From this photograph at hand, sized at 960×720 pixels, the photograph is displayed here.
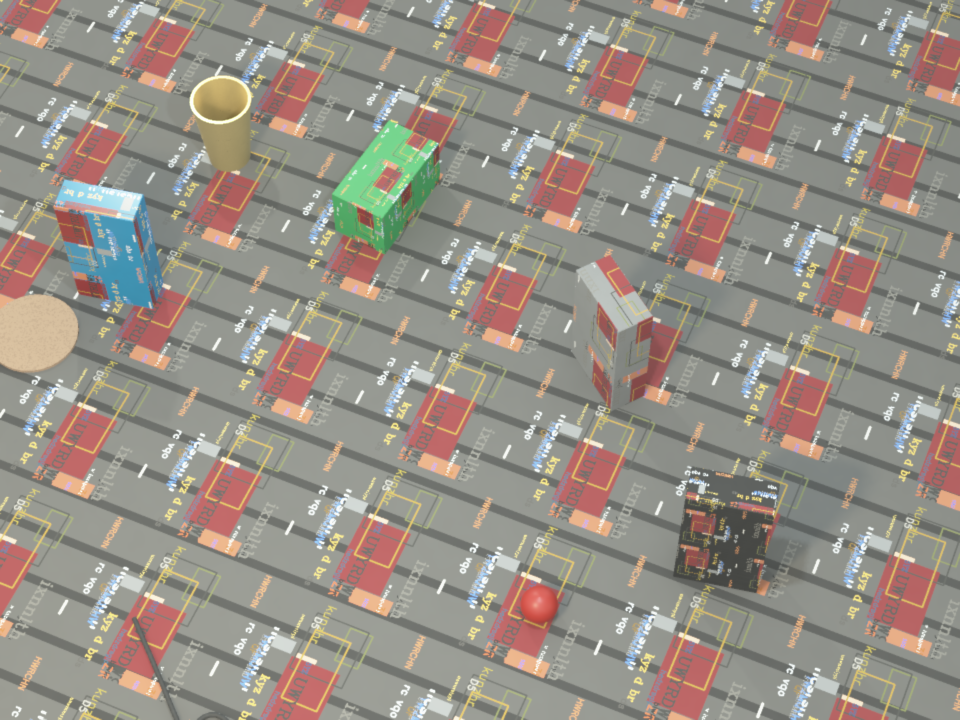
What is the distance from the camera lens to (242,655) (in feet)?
7.477

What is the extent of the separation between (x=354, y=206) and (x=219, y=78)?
22.8 centimetres

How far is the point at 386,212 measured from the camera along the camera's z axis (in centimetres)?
249.0

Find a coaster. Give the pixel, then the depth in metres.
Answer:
(36, 333), 2.486 metres

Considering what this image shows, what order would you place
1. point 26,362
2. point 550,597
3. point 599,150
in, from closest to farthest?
point 550,597 → point 26,362 → point 599,150

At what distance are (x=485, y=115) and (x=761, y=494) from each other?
69.7 centimetres

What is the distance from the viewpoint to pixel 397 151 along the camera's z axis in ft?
8.317

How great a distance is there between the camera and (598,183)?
2.600m

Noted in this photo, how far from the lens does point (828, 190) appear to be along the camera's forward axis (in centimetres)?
259.3

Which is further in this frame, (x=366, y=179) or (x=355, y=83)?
(x=355, y=83)

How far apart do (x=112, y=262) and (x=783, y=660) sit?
85.5 cm

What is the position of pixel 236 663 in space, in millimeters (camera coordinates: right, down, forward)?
(-253, 315, 2274)

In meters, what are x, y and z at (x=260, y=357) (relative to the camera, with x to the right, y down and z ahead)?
(-0.248, -0.003, 2.473)

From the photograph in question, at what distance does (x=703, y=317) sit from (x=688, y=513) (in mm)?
363

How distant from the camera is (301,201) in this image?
258.8 cm

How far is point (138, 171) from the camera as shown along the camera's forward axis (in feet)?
8.571

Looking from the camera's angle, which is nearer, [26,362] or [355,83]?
[26,362]

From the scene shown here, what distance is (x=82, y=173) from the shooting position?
8.567ft
